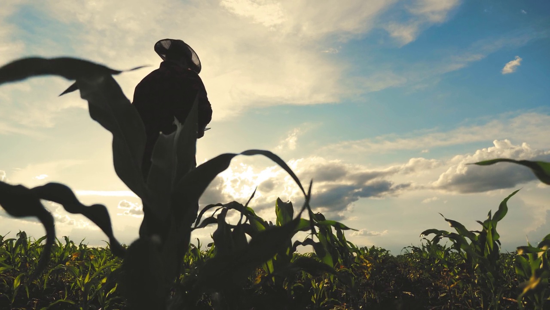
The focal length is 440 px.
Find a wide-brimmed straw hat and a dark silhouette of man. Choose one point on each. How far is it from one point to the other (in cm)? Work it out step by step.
Wide-brimmed straw hat: at (178, 48), depth: about 310.5 cm
Dark silhouette of man: at (169, 105), depth: about 269.9 cm
Gap across the image: about 44.2 cm
Depth gap = 310.5 - 269.9 = 40.6 cm
Straight-line distance = sqrt(gap across the image^2 + depth gap^2) = sqrt(44.2^2 + 40.6^2) = 60.0 cm
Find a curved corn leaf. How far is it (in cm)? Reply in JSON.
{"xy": [120, 129], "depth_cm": 128.0}
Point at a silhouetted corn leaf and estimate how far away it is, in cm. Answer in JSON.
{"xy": [215, 168], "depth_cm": 124.5}
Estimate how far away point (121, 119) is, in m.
1.277
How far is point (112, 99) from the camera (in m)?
1.271
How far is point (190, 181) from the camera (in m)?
1.242
